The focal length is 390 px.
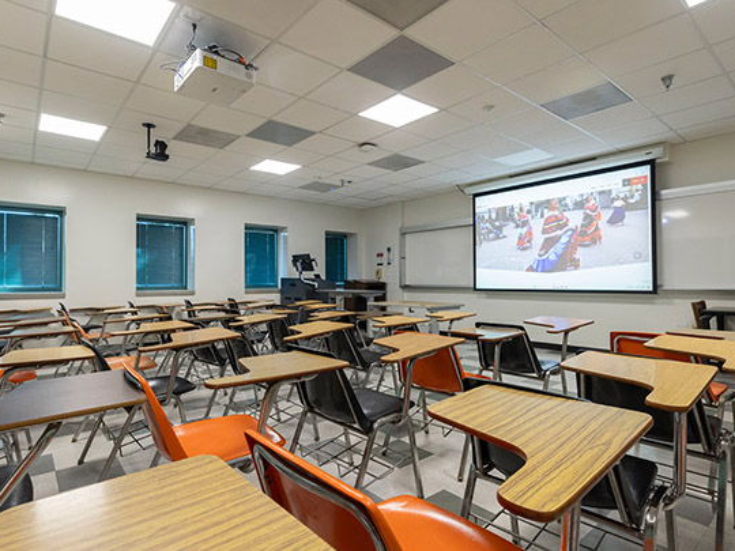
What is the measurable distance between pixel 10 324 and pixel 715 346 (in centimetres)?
567

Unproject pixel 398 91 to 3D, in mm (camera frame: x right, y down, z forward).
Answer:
(276, -1762, 3762)

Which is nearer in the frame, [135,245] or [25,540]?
[25,540]

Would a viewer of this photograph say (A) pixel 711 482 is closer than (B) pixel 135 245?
Yes

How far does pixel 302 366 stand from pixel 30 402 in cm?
103

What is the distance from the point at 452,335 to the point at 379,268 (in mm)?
6287

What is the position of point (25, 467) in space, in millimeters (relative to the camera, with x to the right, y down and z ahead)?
(-1024, 573, 1091)

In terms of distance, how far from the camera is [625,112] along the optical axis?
442 centimetres

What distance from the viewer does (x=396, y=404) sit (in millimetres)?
2153

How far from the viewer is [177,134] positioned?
15.2 ft

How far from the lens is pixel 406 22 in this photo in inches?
109

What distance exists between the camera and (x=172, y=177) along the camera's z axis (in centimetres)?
650

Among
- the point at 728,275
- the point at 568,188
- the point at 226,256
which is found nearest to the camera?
the point at 728,275

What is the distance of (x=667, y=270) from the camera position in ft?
18.1

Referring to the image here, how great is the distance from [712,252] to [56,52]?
7.28m

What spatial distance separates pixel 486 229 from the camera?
24.0ft

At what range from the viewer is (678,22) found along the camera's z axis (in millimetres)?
2929

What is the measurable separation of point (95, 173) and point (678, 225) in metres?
8.59

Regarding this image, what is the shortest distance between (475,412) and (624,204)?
222 inches

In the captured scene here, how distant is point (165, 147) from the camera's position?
4.62 m

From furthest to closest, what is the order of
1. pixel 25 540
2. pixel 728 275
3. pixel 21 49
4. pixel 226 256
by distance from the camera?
1. pixel 226 256
2. pixel 728 275
3. pixel 21 49
4. pixel 25 540

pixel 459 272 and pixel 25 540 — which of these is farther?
pixel 459 272

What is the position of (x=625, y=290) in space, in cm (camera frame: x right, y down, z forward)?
(361, 21, 576)
